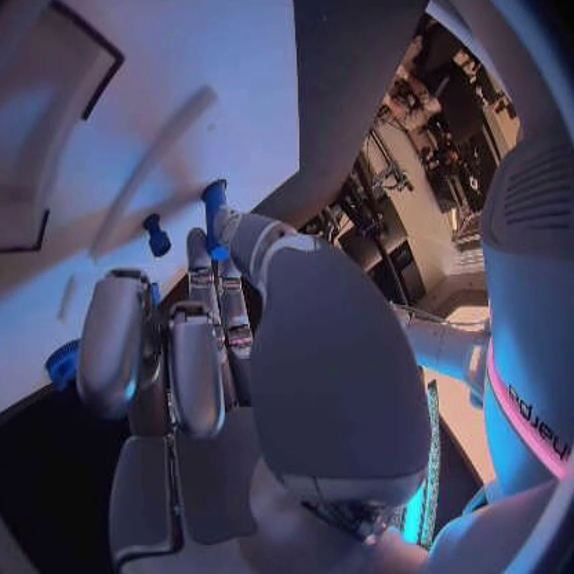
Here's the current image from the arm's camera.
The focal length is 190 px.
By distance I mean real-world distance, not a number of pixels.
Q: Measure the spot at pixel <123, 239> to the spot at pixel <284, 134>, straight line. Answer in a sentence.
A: That's roughly 5.6 inches.
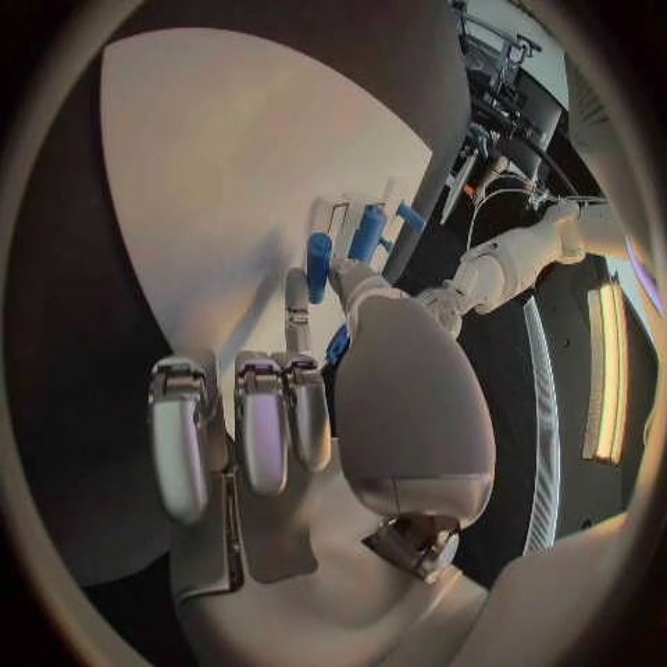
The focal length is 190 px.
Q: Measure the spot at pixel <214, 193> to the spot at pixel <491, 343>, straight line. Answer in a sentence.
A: That's roughly 73.6 inches.
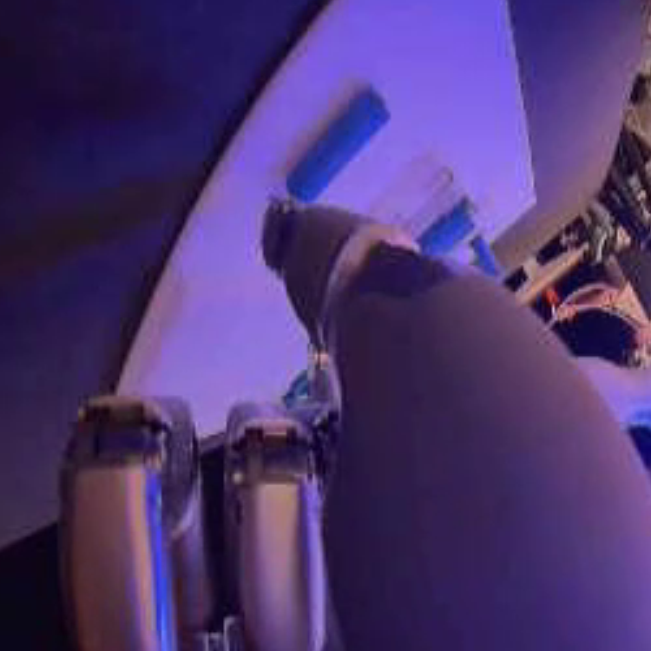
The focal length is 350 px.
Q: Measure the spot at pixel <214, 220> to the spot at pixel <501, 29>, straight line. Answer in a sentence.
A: That's roughly 6.0 inches.
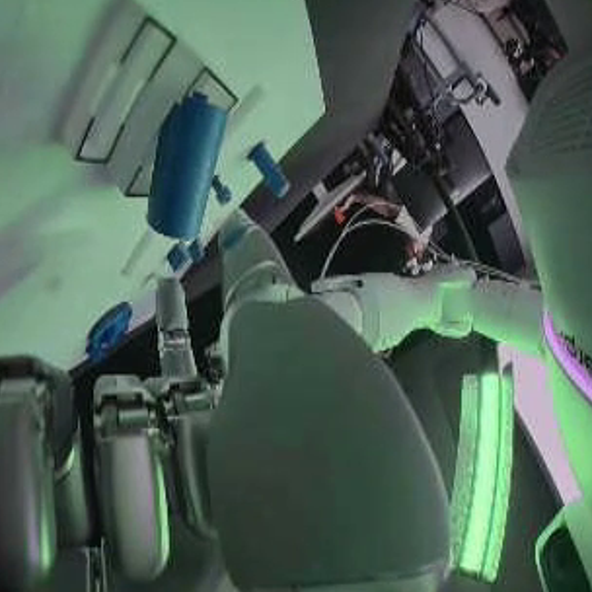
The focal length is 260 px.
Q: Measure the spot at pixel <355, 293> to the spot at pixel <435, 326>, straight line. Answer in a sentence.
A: That's roughly 7.9 inches.
